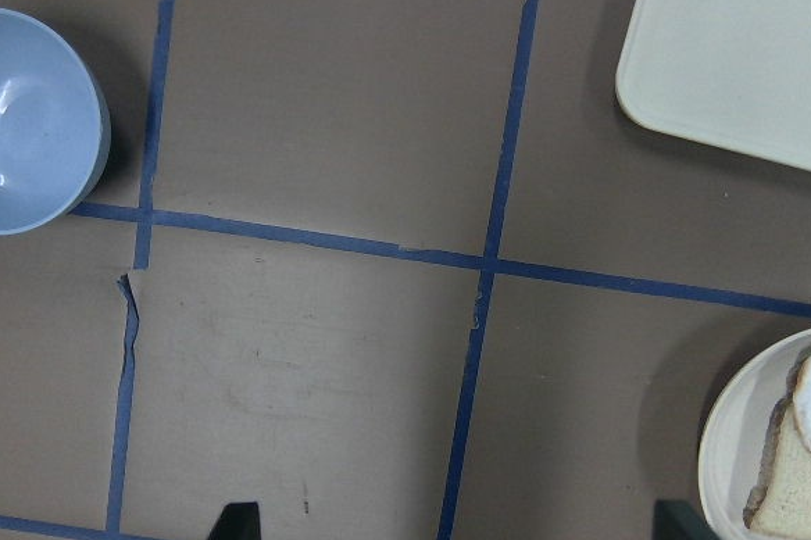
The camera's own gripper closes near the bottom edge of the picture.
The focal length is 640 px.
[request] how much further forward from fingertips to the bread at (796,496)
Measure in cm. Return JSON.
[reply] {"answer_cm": 27.7}
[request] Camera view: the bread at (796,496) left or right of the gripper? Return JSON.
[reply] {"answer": "right"}
